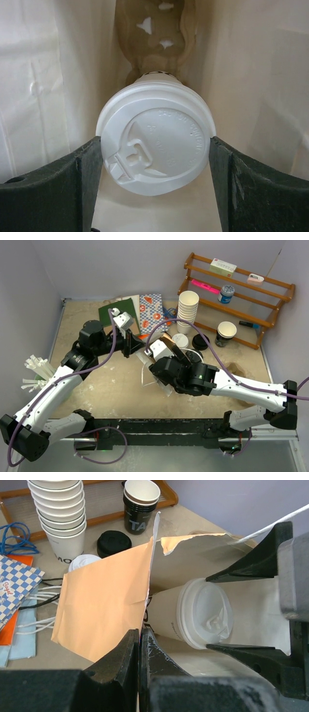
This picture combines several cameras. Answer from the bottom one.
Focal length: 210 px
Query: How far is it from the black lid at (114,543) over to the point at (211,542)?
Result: 0.372 metres
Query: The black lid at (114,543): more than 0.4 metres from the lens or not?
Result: yep
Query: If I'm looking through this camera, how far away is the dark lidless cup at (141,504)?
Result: 0.496 metres
